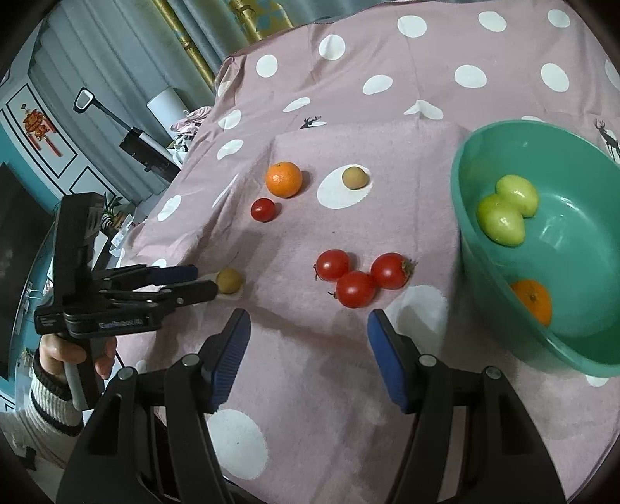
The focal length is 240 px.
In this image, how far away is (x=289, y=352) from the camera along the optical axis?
15.0 cm

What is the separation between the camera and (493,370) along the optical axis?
0.06 metres

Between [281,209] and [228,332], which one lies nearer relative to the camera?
[228,332]

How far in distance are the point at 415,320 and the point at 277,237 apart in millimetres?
177

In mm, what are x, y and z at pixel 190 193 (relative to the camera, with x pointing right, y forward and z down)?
(-249, 435, -124)

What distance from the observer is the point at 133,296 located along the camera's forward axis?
0.471 feet

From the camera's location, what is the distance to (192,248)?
0.27 m

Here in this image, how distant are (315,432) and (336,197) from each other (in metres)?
0.23

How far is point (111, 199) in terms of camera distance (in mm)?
1717

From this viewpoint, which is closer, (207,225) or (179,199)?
(207,225)

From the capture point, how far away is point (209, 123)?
0.58 meters

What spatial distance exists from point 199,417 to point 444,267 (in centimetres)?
15.4

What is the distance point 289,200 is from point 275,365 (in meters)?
0.20

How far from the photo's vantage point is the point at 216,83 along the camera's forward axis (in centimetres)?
54.8

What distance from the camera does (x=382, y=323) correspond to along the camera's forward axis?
0.10 meters

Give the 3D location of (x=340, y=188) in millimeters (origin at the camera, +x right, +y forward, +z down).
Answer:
(33, 272, -77)

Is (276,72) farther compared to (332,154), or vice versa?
(276,72)
